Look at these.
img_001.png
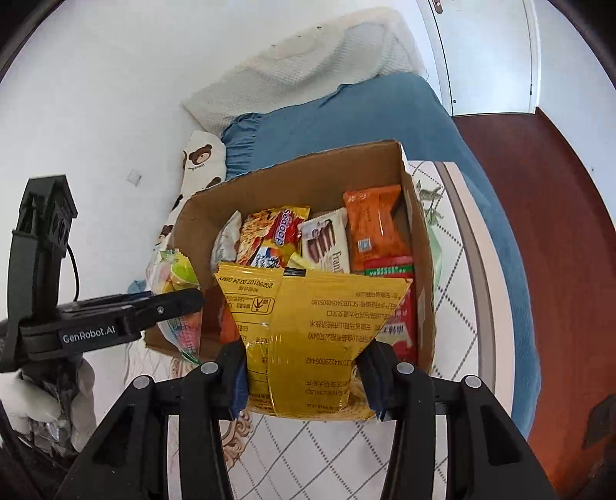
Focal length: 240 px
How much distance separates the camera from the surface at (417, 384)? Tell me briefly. Close to 2.5 in.
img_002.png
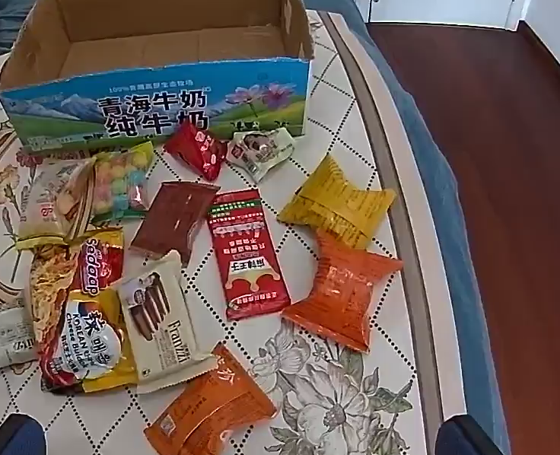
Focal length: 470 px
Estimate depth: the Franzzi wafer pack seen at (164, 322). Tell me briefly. Looks like 12.9 in.
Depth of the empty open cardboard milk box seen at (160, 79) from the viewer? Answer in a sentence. The empty open cardboard milk box seen at (160, 79) sits about 14.4 in away.
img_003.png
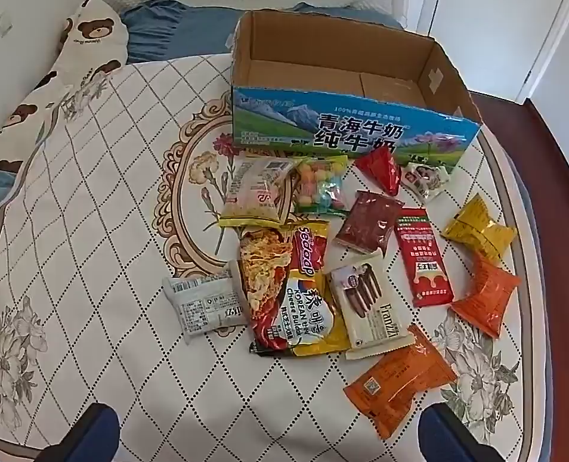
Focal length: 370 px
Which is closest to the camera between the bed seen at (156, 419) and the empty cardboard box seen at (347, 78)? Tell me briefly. The bed is nearer.
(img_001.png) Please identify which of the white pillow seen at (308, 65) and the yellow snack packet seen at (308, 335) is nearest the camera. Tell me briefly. The yellow snack packet is the nearer one.
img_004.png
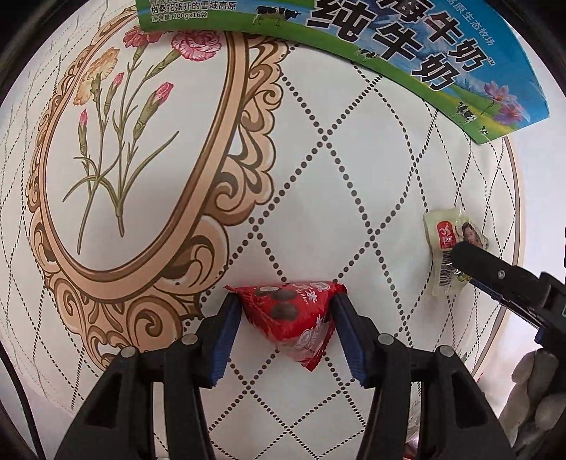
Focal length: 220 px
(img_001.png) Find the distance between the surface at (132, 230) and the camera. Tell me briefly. Its depth is about 36.6 in.
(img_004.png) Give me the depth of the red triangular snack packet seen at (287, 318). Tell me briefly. It's about 3.7 in away.
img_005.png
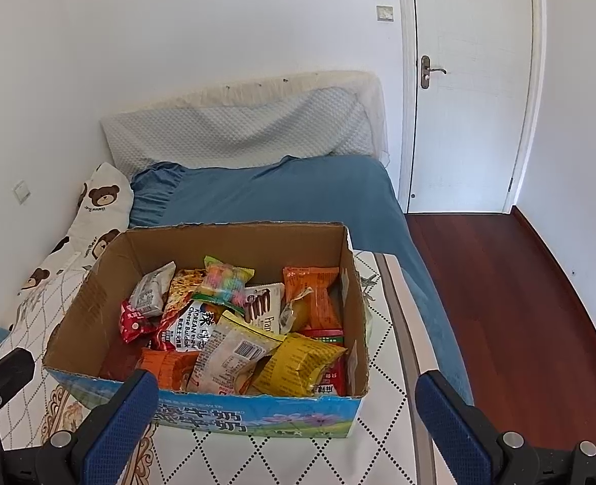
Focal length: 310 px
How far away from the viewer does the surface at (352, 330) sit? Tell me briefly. Roughly 12.2 in.
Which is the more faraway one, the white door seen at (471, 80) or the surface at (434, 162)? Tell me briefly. I think the surface at (434, 162).
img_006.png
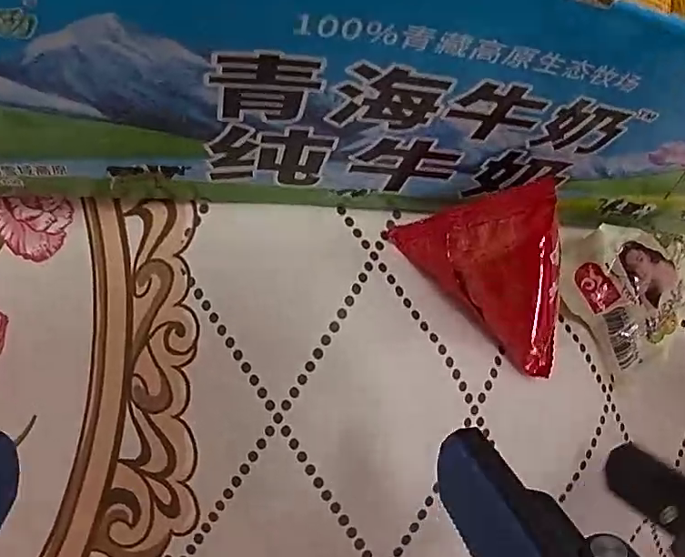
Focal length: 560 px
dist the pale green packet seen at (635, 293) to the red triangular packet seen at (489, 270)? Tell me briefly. About 3.0 in.
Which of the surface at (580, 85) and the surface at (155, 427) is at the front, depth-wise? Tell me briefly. The surface at (580, 85) is the nearer one.
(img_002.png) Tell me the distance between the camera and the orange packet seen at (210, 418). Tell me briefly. Close to 11.4 in.
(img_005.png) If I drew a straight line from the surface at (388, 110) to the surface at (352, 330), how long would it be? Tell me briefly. About 52.6 in apart.
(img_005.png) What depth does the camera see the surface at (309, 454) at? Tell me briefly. Its depth is about 10.1 in.
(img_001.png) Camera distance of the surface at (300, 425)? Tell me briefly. 9.4 in or so.
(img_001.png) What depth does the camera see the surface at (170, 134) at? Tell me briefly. Maybe 44.0 in.
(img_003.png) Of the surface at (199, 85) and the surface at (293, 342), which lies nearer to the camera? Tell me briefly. The surface at (293, 342) is in front.
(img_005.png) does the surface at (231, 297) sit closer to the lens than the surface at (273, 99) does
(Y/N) Y
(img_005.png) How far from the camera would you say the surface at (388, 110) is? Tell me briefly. Looks like 53.7 in.
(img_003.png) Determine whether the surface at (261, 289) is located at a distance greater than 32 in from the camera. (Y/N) N
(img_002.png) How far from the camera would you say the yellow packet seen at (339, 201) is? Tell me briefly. About 14.7 in.
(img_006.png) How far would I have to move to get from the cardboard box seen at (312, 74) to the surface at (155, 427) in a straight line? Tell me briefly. Close to 4.9 in.
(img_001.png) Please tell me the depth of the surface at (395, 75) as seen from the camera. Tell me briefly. It's about 34.4 in away.
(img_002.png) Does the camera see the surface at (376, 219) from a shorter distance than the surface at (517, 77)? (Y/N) Y
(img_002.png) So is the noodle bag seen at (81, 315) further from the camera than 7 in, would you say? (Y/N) Y
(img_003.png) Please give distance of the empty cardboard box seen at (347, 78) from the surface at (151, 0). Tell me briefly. About 52.8 in, straight-line.
